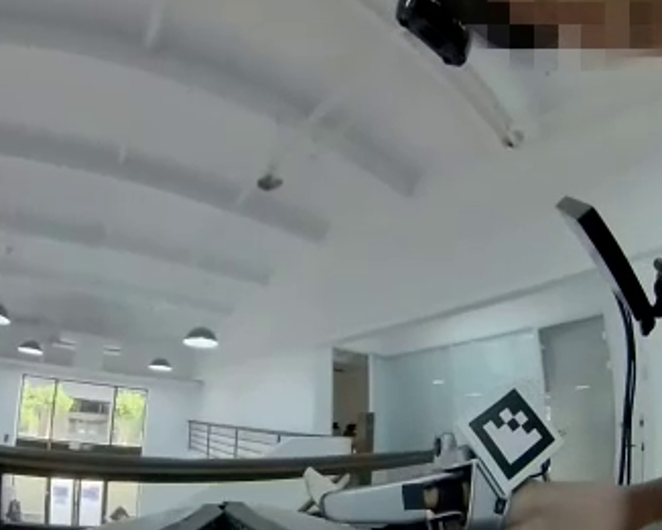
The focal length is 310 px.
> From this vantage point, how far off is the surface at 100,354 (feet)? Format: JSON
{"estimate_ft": 17.3}
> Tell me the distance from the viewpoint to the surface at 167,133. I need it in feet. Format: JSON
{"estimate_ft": 9.3}
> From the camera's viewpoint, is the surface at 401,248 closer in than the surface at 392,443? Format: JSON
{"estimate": true}
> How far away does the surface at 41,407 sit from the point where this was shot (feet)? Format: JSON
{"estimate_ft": 13.7}
